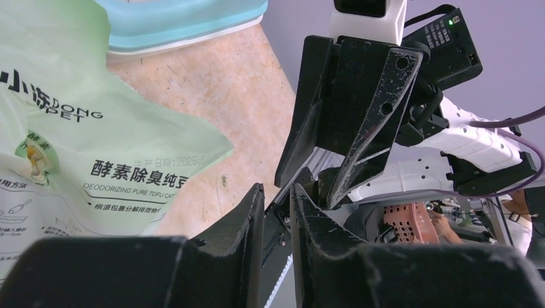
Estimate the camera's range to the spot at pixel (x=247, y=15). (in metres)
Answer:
approximately 0.522 m
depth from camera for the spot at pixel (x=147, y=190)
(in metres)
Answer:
approximately 0.215 m
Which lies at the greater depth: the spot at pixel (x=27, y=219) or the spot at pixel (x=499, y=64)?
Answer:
the spot at pixel (x=499, y=64)
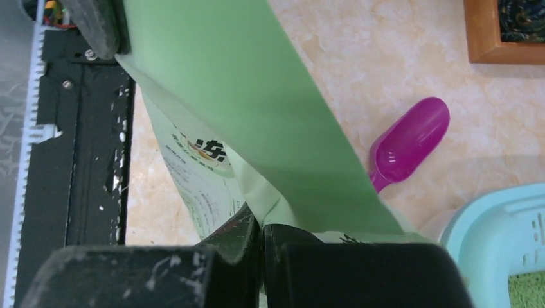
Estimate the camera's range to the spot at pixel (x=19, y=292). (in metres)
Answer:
approximately 0.330 m
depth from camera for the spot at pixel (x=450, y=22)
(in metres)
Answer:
approximately 0.410 m
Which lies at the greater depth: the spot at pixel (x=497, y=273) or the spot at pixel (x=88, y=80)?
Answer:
the spot at pixel (x=88, y=80)
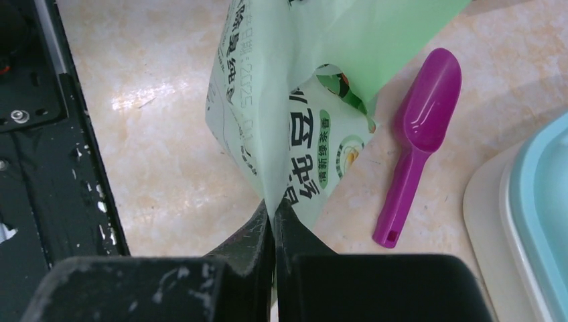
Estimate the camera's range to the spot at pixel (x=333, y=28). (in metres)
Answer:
approximately 0.176 m
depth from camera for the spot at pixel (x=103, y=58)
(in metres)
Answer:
approximately 0.311 m
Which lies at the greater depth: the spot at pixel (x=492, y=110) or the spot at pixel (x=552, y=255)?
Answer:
the spot at pixel (x=492, y=110)
